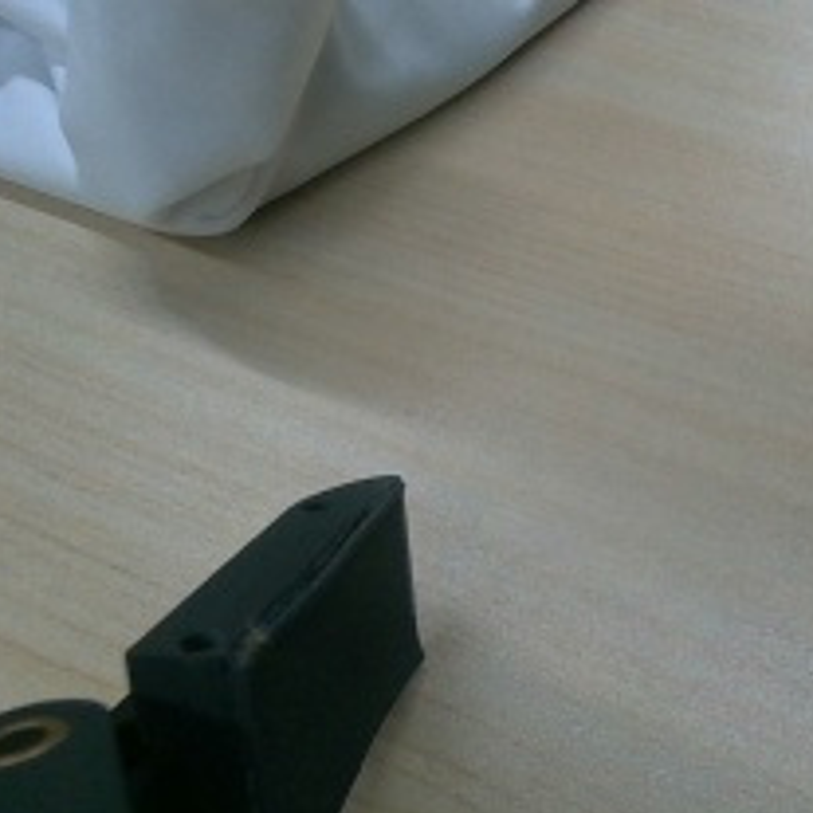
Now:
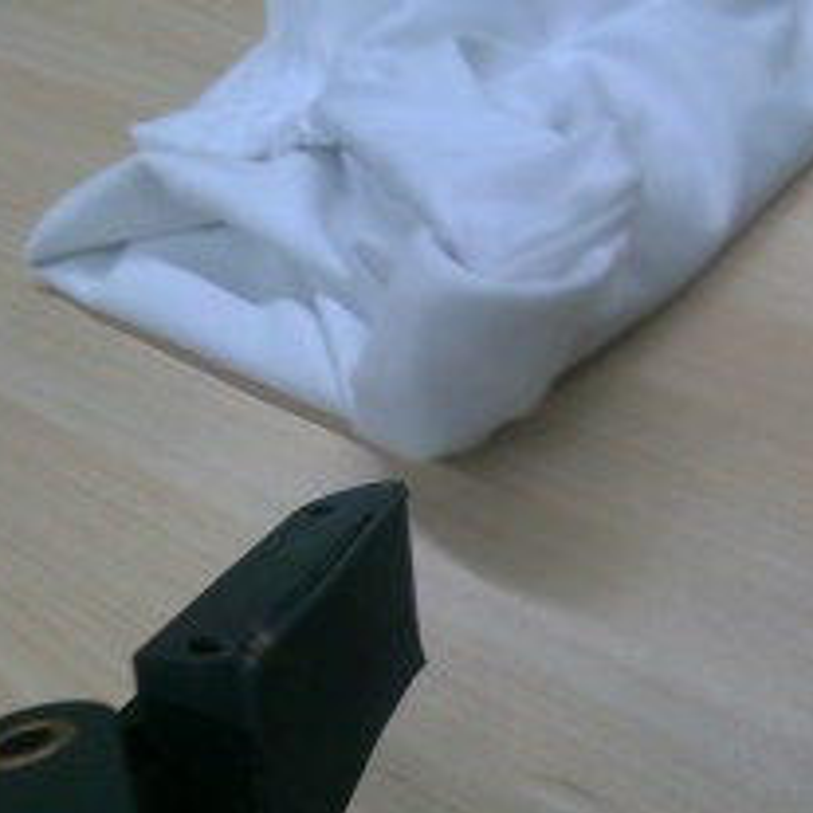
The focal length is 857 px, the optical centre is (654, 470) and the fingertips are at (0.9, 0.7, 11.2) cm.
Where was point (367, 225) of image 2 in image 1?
out of view
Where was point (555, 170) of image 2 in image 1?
out of view
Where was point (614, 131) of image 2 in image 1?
out of view
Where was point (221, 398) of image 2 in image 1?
out of view
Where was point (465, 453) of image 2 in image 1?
[219, 236]
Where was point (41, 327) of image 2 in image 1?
out of view
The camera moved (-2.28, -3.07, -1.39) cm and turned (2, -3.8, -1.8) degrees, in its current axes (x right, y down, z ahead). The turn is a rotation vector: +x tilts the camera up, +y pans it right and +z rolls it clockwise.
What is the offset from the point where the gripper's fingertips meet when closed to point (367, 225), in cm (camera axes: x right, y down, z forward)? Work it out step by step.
Same point in image 1: out of view, so can't triangulate
Estimated depth ≈ 15.8 cm
Right of the camera = (x − centre x) × depth / focal length = (367 − 654) × 15.8 / 857 = -5.3 cm
Down from the camera = (y − centre y) × depth / focal length = (225 − 470) × 15.8 / 857 = -4.5 cm
From the fingertips = (right, down, depth) − fingertips = (-5.3, -4.5, 15.8) − (0.9, 0.7, 11.2) = (-6.2, -5.2, 4.6) cm
Between the fingers? no
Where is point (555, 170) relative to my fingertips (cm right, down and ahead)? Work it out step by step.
Same point in image 1: out of view, so can't triangulate
Estimated depth ≈ 13.7 cm
Right of the camera = (x − centre x) × depth / focal length = (555 − 654) × 13.7 / 857 = -1.6 cm
Down from the camera = (y − centre y) × depth / focal length = (170 − 470) × 13.7 / 857 = -4.8 cm
From the fingertips = (right, down, depth) − fingertips = (-1.6, -4.8, 13.7) − (0.9, 0.7, 11.2) = (-2.5, -5.5, 2.5) cm
Between the fingers? no
